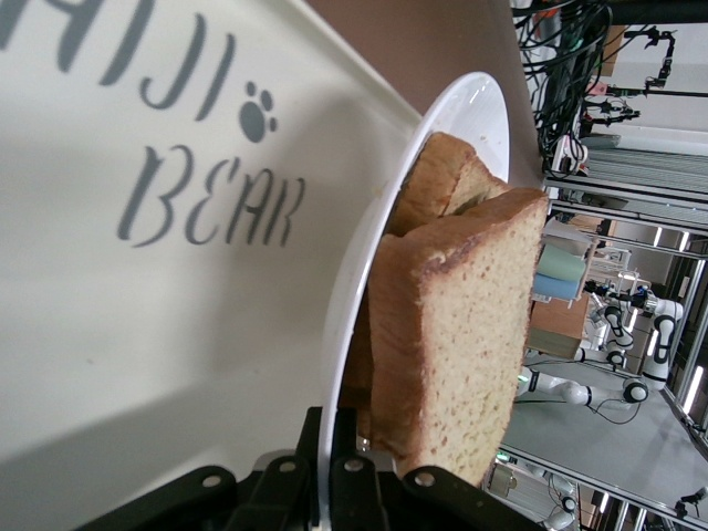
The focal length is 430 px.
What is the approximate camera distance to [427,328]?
0.424ft

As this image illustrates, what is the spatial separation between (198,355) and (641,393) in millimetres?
2754

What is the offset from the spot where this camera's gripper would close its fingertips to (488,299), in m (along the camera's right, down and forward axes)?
(0.061, -0.051, 0.001)

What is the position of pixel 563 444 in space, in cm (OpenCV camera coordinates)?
(110.4, 93.1, 227.7)

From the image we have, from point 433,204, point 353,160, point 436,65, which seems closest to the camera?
point 433,204

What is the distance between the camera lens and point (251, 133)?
150 millimetres

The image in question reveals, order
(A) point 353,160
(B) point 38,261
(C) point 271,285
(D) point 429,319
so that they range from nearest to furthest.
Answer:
1. (B) point 38,261
2. (D) point 429,319
3. (C) point 271,285
4. (A) point 353,160

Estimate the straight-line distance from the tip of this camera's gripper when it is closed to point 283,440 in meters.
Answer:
0.070

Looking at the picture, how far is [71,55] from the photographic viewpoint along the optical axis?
9.4 centimetres

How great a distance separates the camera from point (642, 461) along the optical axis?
7.054ft

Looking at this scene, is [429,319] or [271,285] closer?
[429,319]

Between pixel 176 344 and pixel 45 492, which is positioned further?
pixel 176 344

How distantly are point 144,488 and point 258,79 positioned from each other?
0.474 ft

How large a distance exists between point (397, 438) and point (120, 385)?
87 mm

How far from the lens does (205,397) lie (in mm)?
161

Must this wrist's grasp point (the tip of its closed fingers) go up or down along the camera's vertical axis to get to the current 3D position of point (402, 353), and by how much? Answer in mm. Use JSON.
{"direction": "up", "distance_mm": 37}

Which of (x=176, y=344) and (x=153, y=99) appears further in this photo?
(x=176, y=344)

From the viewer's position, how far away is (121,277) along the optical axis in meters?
0.118

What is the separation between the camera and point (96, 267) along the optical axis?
111mm

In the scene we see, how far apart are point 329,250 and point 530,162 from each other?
31.96 inches

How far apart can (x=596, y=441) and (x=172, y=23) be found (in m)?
2.753

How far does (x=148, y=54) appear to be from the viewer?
110 millimetres

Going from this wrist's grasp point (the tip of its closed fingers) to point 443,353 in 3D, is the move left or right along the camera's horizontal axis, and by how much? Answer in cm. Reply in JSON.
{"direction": "right", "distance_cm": 3.9}

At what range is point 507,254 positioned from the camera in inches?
6.71

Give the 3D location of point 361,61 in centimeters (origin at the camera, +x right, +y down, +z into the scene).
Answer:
(0.2, -9.2, 18.7)

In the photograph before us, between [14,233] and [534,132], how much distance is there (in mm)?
916

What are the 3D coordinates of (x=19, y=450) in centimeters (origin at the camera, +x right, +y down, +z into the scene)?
(-8.3, 4.4, 10.5)
